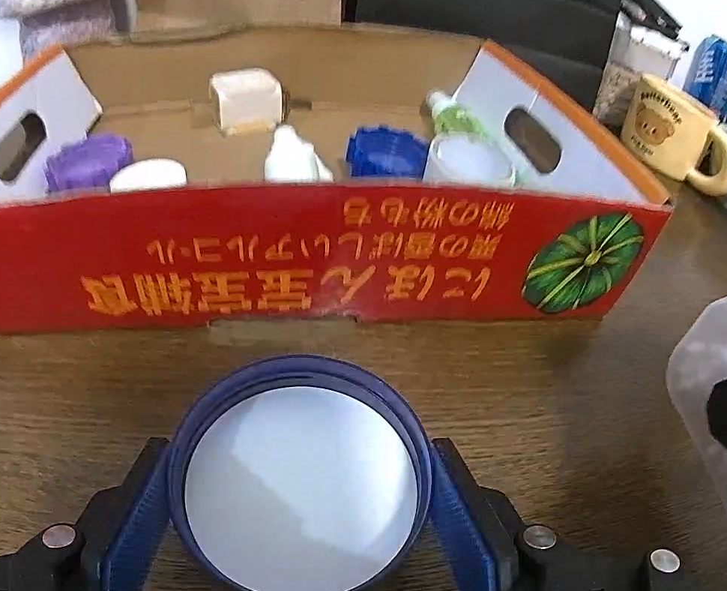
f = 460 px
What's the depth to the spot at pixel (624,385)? 0.186 m
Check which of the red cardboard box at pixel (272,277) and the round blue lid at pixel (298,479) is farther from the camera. The red cardboard box
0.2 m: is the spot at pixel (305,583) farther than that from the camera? No
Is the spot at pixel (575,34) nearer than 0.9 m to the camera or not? Yes
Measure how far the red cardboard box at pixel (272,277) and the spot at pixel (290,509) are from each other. 0.081 m
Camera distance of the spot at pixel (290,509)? 0.106 m
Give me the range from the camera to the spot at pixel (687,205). 0.344 m
